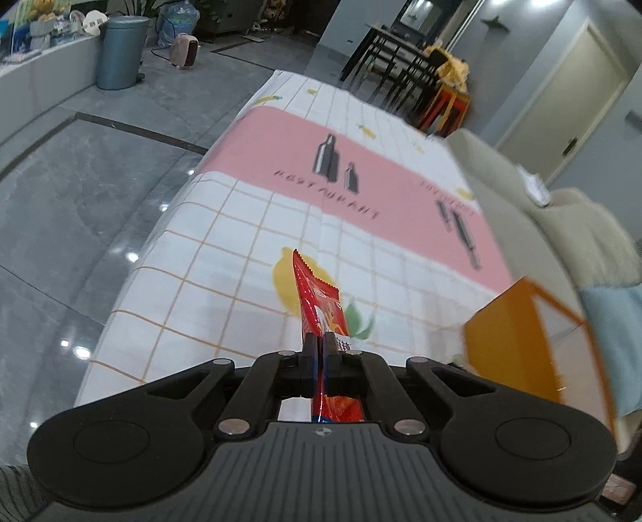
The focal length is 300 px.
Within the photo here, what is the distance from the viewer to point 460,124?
2.381m

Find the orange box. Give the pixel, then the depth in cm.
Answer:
(505, 333), 28.0 cm

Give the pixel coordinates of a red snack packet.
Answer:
(318, 301)

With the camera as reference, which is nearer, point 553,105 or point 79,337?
point 79,337

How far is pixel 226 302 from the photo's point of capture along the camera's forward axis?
24.3 cm

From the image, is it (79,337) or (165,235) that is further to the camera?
(79,337)

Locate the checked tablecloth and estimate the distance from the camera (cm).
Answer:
(225, 257), 27.1 cm

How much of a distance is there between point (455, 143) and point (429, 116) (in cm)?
174.0

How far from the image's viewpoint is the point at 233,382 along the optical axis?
8.9cm

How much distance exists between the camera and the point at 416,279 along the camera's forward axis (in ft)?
1.236

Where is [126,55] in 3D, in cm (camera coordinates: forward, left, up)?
(92.2, 94.5, 102.9)

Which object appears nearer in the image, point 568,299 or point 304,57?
point 568,299

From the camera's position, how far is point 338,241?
35.4 cm

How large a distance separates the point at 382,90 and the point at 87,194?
141.74 inches

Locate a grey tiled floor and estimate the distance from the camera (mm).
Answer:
(80, 192), 646 mm

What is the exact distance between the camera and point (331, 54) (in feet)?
11.513

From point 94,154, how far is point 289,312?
99.4 centimetres

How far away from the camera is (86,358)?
0.445 m

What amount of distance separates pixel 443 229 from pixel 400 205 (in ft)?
0.320

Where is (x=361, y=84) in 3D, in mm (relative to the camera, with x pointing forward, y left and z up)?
(2942, -438, 2109)

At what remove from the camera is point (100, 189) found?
0.685 meters
